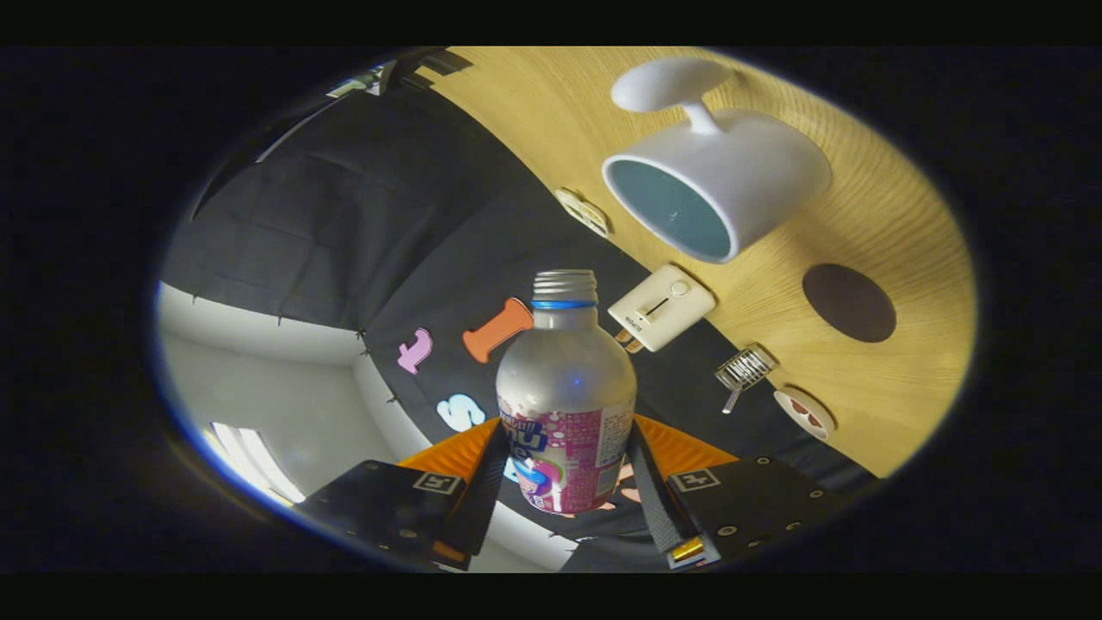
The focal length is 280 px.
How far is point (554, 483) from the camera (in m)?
0.110
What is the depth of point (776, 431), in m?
0.588
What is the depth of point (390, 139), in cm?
42.0
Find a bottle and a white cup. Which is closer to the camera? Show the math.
Bottle: at (564, 371), depth: about 10.2 cm
White cup: at (717, 177), depth: about 7.0 cm
Comparison: 7.0 < 10.2
Closer to the camera: white cup
